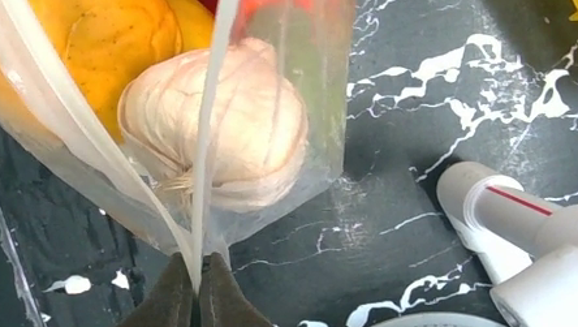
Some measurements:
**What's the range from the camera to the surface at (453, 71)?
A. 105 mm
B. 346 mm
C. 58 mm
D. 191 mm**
B

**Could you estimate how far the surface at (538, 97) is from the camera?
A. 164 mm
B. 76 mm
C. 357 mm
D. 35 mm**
C

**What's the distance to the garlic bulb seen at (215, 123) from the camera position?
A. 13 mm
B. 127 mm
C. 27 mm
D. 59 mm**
B

